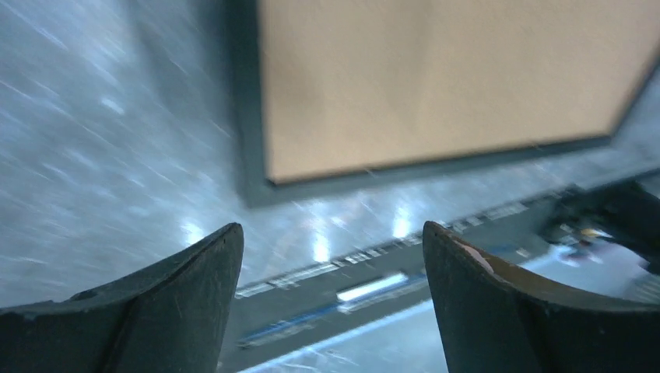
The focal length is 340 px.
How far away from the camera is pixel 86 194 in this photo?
0.178 metres

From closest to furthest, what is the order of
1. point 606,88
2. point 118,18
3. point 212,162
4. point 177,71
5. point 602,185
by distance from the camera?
point 118,18, point 177,71, point 212,162, point 606,88, point 602,185

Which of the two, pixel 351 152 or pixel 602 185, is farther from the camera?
pixel 602 185

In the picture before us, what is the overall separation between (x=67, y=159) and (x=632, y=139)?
0.487m

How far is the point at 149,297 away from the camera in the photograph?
7.4 cm

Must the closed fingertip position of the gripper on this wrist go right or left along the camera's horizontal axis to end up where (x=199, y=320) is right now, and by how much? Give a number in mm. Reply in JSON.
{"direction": "left", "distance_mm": 39}

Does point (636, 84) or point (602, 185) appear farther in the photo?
point (602, 185)

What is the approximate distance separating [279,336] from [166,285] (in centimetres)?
26.8

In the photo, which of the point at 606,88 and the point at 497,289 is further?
the point at 606,88

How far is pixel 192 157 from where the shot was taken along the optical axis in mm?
188

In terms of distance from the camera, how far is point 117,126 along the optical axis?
164 millimetres

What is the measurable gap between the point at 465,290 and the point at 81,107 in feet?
0.584

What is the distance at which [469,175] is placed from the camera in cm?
28.9

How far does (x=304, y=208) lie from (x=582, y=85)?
24.7 cm

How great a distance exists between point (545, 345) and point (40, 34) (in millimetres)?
195

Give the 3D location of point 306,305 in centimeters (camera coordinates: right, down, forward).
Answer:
(-2.7, 11.0, 31.3)

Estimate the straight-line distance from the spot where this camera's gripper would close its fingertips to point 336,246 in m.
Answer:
0.135

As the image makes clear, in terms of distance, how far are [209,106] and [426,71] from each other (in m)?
0.130

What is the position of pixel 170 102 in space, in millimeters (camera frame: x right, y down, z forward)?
(-83, -42, 167)

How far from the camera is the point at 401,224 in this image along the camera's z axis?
0.295 meters

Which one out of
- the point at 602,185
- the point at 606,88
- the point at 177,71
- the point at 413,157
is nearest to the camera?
the point at 177,71

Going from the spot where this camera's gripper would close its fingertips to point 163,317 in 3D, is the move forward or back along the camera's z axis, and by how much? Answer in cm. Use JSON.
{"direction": "back", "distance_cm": 6.9}

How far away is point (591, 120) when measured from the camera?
0.307 m

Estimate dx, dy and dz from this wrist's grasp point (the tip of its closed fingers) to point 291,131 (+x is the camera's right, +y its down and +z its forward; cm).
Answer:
(-2.4, -5.2, 5.1)

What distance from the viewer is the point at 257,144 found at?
0.196 metres

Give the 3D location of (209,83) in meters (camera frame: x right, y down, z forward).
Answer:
(-0.063, -0.052, 0.168)

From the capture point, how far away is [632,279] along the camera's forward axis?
2.147ft
